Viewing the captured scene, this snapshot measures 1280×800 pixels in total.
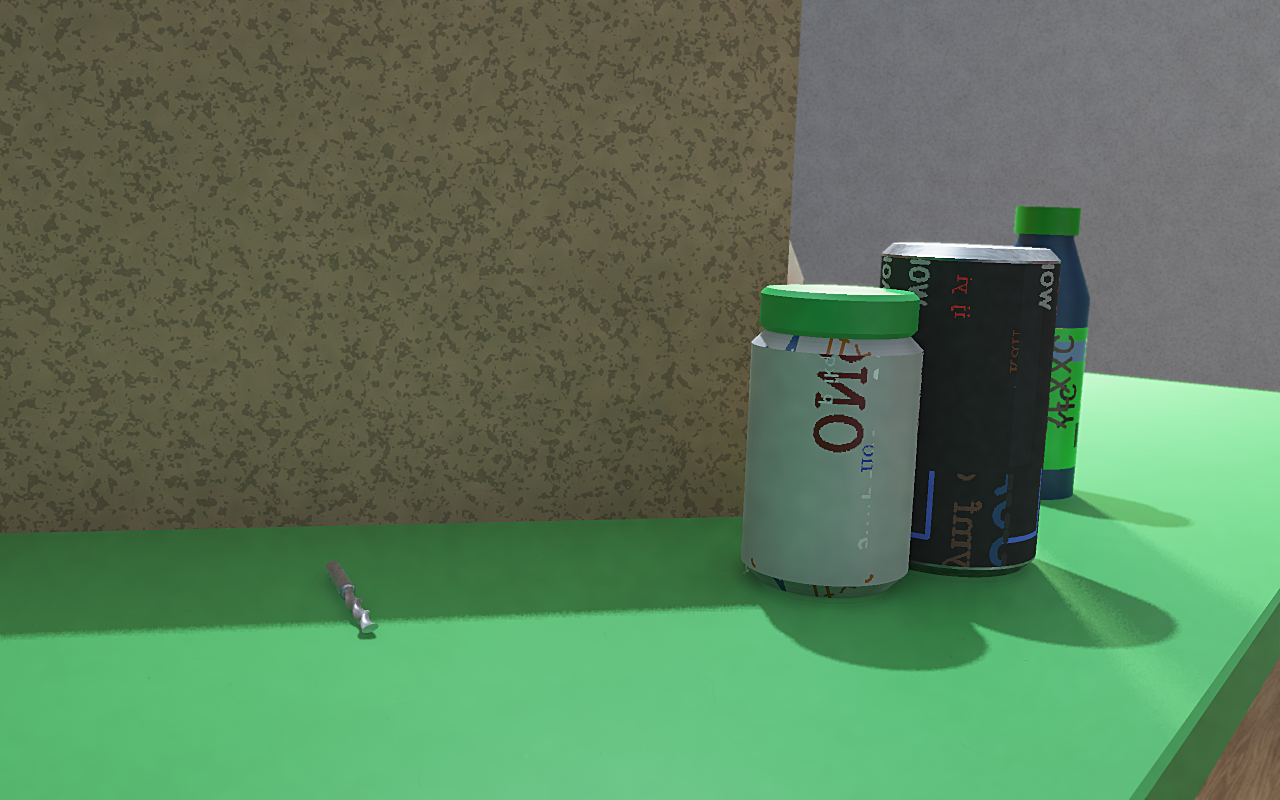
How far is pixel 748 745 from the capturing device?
309mm

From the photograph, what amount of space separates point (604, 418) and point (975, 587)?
0.166 metres

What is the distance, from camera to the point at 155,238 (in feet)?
1.548

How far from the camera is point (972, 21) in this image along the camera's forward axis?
4.317 m

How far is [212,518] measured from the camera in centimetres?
49.3

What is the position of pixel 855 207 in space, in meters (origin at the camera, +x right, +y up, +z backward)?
(0.835, 0.746, -4.802)

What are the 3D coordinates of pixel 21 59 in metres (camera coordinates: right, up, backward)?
(-0.226, 0.124, -0.452)

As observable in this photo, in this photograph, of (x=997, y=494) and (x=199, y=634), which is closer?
(x=199, y=634)

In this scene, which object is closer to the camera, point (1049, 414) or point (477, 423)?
point (477, 423)

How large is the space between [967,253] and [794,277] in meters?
0.212

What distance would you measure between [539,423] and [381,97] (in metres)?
0.145

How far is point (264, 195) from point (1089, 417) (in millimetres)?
606

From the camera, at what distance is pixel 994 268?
44.2 cm

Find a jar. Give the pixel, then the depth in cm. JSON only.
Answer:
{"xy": [832, 439], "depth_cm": 41.7}

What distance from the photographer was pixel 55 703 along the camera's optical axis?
319 mm

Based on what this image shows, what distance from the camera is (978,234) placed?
14.282 feet

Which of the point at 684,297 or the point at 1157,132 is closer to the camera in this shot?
the point at 684,297

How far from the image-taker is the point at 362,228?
48.9cm
